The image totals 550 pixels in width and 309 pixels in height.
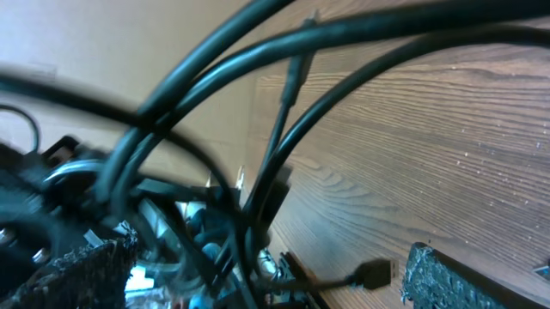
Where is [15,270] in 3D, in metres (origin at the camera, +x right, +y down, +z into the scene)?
(-0.149, 0.068, 0.161)

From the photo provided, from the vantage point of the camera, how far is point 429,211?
29.0 cm

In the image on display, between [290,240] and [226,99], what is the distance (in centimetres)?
49.3

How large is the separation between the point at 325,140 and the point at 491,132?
0.264 m

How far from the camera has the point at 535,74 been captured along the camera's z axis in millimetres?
215

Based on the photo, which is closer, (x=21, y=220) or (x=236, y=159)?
(x=21, y=220)

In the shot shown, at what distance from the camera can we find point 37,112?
0.706 metres

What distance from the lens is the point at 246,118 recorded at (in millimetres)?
907

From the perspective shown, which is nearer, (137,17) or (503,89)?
(503,89)

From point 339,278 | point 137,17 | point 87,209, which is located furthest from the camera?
point 137,17

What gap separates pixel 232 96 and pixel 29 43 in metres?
0.517

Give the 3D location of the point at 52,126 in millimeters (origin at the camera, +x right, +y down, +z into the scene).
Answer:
(-576, -69, 723)

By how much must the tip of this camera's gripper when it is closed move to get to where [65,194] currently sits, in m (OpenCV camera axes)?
(-0.093, -0.016, 0.030)

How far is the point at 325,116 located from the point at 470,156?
0.261 metres

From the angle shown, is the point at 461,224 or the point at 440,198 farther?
the point at 440,198

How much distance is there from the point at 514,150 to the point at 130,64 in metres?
0.829

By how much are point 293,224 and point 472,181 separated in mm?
370

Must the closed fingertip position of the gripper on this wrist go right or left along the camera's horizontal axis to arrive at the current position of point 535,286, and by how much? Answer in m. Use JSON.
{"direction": "right", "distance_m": 0.195}

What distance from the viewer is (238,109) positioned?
89.3cm

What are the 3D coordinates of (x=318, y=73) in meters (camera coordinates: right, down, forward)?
(0.086, -0.150, 0.525)

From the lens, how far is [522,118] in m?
0.220

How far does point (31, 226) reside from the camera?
149 mm

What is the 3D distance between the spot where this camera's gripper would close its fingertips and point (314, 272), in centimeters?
43.1

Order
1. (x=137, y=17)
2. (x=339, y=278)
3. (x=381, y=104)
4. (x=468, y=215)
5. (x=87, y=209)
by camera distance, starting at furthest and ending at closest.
(x=137, y=17) > (x=339, y=278) > (x=381, y=104) > (x=468, y=215) > (x=87, y=209)

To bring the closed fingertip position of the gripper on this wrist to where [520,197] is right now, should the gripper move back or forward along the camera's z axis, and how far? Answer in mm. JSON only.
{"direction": "forward", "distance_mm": 123}

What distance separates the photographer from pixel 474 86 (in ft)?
0.840

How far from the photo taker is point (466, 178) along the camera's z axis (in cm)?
25.7
